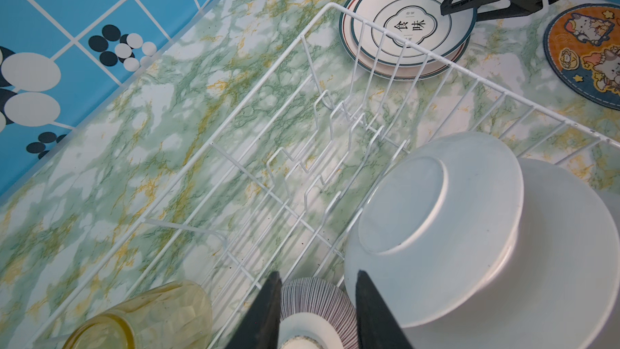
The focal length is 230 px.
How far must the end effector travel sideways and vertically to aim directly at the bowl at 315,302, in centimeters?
0.1 cm right, then 12.5 cm down.
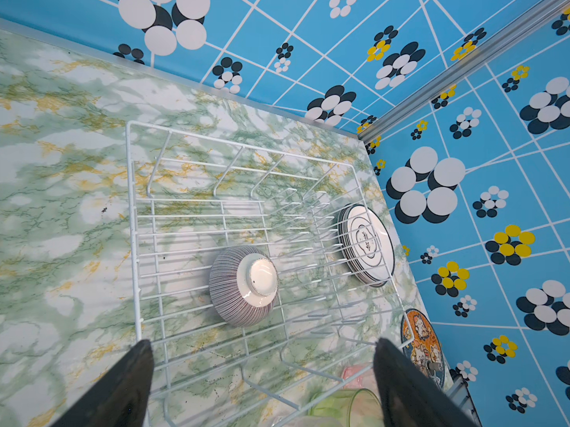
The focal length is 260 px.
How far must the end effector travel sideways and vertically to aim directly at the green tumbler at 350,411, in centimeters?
12.3 cm right, then 31.5 cm down.
